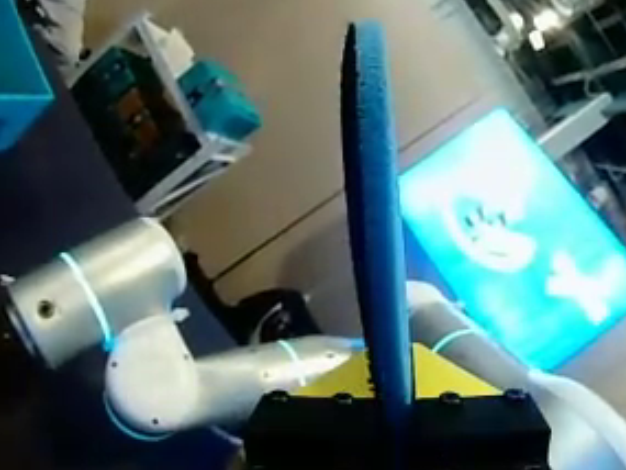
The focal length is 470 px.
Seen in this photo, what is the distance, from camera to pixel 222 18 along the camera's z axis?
7.565ft

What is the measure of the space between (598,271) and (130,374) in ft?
5.241

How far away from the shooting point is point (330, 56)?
2218 mm

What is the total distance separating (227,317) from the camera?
1761mm

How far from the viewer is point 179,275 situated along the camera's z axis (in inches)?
18.75

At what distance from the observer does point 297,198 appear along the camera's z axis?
7.497 ft

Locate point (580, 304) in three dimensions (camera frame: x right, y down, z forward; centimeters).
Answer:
(94.9, 28.0, 147.1)

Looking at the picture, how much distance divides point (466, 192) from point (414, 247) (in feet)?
1.057

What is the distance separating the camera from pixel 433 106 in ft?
6.960

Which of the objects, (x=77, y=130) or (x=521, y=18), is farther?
(x=521, y=18)

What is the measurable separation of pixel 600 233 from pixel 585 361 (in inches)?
34.02

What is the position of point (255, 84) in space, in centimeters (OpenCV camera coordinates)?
(-31.0, -75.9, 229.6)

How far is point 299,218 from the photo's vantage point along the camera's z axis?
2.291 meters

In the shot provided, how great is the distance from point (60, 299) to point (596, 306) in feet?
5.368

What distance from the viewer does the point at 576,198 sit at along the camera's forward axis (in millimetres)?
1570

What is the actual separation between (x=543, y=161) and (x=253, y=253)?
143.8 cm

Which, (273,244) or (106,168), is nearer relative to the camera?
(106,168)

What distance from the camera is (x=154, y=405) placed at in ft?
1.341

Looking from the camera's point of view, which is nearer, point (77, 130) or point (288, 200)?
point (77, 130)

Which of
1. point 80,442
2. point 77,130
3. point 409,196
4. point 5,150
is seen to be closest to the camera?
point 80,442

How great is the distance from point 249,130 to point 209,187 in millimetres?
411

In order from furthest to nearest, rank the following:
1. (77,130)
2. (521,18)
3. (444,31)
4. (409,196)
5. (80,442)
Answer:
(521,18), (444,31), (409,196), (77,130), (80,442)

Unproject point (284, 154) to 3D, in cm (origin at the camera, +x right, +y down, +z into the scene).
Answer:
(-14.6, -39.3, 228.8)
